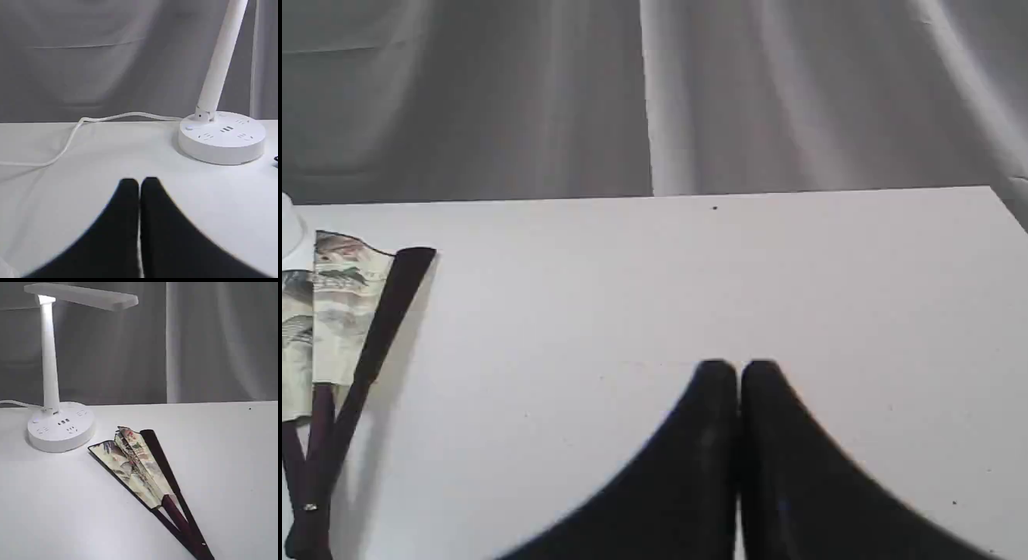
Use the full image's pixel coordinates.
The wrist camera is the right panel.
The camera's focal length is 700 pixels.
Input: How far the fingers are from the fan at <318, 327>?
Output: Looks like 43.1 cm.
